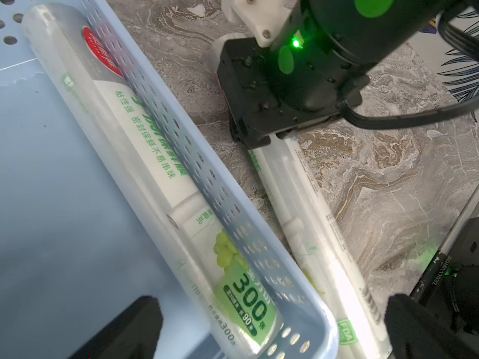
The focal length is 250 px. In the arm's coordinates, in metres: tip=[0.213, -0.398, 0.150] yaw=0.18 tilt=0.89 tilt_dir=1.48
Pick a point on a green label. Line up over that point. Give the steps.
Green label: at (241, 293)
Where the gripper would land: (233, 297)
Gap right in the picture ≈ 0.005 m
Gap up in the picture ≈ 0.002 m
Picture right, in the arm's axes = (cos(yaw), sin(yaw)) = (cos(0.18), sin(0.18)) = (0.984, 0.179)
Picture up, in the arm's axes = (-sin(yaw), cos(yaw)) = (-0.179, 0.984)
Move = gap right * picture right + gap up * picture up = 0.005 * (0.984, 0.179) + 0.002 * (-0.179, 0.984) = (0.005, 0.003) m
Goal = tip + move = (0.213, -0.398) + (0.005, 0.003) = (0.218, -0.395) m
Length of the move = sqrt(0.005^2 + 0.003^2) = 0.006 m
Lined up already (within 0.02 m)? 0.006 < 0.02, so yes
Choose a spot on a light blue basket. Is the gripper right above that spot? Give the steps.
Light blue basket: at (41, 253)
Where the gripper would land: (233, 297)
Gap right in the picture ≈ -0.137 m
Gap up in the picture ≈ 0.027 m
Picture right, in the arm's axes = (cos(yaw), sin(yaw)) = (cos(0.18), sin(0.18)) = (0.984, 0.179)
Picture up, in the arm's axes = (-sin(yaw), cos(yaw)) = (-0.179, 0.984)
Move = gap right * picture right + gap up * picture up = -0.137 * (0.984, 0.179) + 0.027 * (-0.179, 0.984) = (-0.140, 0.002) m
Goal = tip + move = (0.213, -0.398) + (-0.140, 0.002) = (0.073, -0.396) m
Length of the move = sqrt((-0.140)^2 + 0.002^2) = 0.140 m
Lined up (within 0.02 m)? 0.140 >= 0.02, so no
